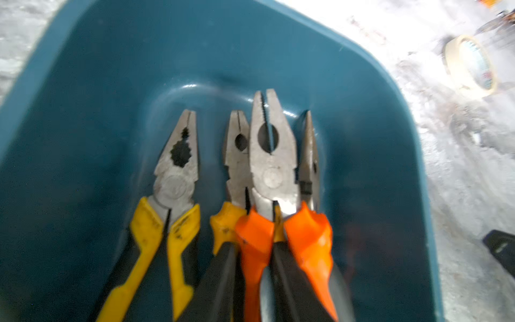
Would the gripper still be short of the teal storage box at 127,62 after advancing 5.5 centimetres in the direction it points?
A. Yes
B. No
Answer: B. No
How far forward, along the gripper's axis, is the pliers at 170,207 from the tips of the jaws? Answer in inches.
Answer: 0.3 inches
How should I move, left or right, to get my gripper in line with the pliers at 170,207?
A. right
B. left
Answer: B. left
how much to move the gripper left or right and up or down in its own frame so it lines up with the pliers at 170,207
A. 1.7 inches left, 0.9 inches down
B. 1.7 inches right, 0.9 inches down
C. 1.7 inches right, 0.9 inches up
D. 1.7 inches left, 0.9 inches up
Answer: D. 1.7 inches left, 0.9 inches up
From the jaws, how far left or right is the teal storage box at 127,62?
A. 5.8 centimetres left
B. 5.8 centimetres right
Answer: A. 5.8 centimetres left
